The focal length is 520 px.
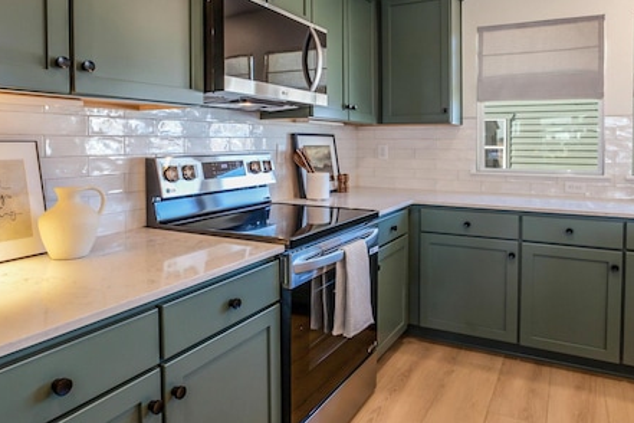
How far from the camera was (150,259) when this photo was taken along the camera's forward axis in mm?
1535

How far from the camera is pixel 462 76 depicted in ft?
11.5

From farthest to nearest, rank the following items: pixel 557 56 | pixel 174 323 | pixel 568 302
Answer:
pixel 557 56
pixel 568 302
pixel 174 323

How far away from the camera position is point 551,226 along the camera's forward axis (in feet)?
8.99

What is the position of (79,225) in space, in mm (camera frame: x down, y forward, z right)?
(41, 1531, -702)

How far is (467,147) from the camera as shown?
354 cm

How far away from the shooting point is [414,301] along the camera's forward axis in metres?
3.14

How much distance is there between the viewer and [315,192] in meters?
2.95

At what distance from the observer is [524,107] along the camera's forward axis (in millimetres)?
3406

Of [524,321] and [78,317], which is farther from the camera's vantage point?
[524,321]

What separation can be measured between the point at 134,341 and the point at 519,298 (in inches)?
89.6

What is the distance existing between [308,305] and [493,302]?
4.86ft

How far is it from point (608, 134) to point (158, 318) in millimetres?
2937

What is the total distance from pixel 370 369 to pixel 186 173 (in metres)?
1.24

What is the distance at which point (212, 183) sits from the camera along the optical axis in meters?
2.32

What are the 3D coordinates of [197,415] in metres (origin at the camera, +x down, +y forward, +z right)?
(0.55, 1.39, -0.32)

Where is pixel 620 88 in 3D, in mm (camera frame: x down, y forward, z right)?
(-727, 3083, 1797)

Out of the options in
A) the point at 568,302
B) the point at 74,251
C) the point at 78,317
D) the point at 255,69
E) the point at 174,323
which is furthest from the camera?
the point at 568,302

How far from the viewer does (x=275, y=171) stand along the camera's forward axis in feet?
9.45

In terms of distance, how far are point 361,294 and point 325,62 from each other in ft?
3.87

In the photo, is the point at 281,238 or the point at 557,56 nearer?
the point at 281,238

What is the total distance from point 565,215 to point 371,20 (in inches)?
66.7

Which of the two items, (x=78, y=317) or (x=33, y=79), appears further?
(x=33, y=79)
